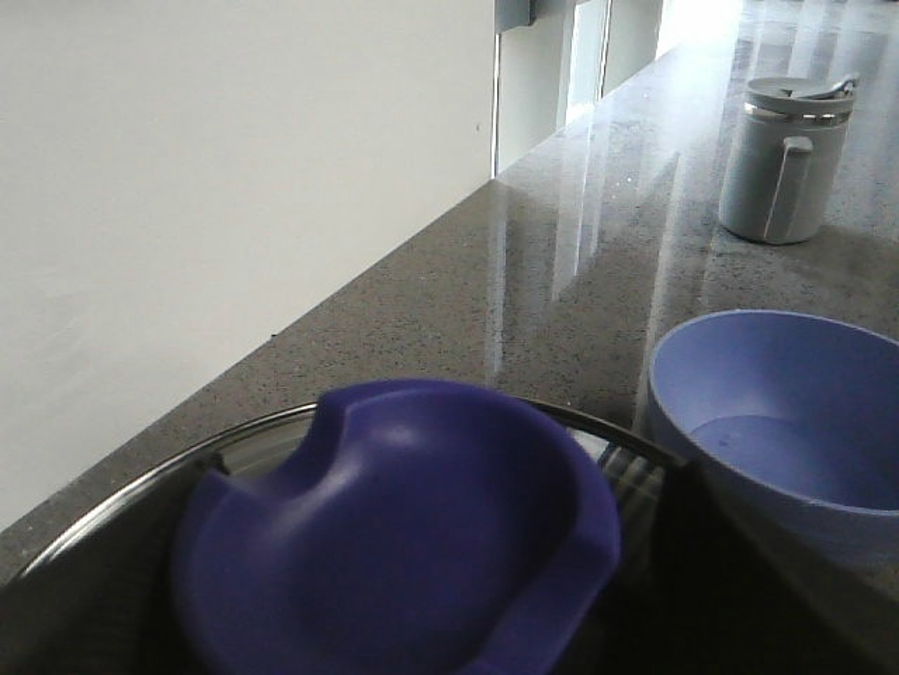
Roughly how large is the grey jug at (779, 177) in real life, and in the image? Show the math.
True size ≈ 14.2 cm
Edge pixels: (763, 241), (804, 79)
Apparent size = √((804 - 763)² + (241 - 79)²) = 167 px
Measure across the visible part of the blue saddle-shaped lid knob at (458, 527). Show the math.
True size ≈ 5.8 cm
Edge pixels: (180, 527), (618, 527)
Apparent size = 618 - 180 = 438 px
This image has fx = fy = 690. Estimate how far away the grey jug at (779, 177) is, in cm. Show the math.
Distance from the camera = focal length × true size / apparent size = 690 × 14.2 / 167 = 58.7 cm
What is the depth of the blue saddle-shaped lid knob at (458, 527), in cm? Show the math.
Distance from the camera = focal length × true size / apparent size = 690 × 5.8 / 438 = 9.1 cm
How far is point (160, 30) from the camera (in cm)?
34.5
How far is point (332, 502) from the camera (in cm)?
10.5
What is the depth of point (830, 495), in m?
0.35
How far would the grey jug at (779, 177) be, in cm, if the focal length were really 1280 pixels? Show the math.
Distance from the camera = focal length × true size / apparent size = 1280 × 14.2 / 167 = 108.8 cm
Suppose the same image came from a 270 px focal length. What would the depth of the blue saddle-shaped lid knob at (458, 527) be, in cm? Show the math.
Distance from the camera = focal length × true size / apparent size = 270 × 5.8 / 438 = 3.6 cm
